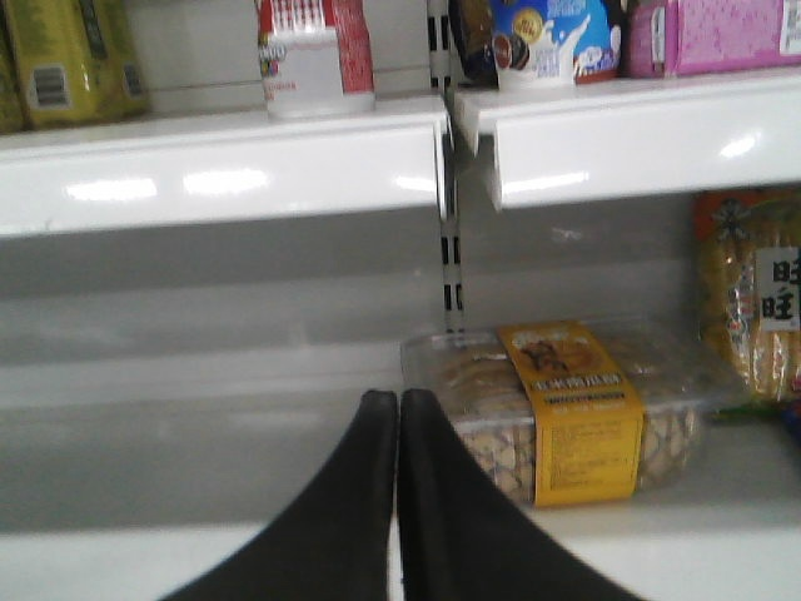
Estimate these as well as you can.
Q1. depth check: moving the yellow label to the pink box located at x=677, y=36, does it go closer to the camera or farther from it?
A1. Closer

Q2. How should the gripper move laterally to line up with the yellow label: to the right or to the left?
A2. Right

Q3. Quick check: is the pink box located at x=677, y=36 left or right of the hand in the frame?
A3. Right

Q4. In screen terms, is the yellow label up or down from the pink box located at x=677, y=36?
A4. Down

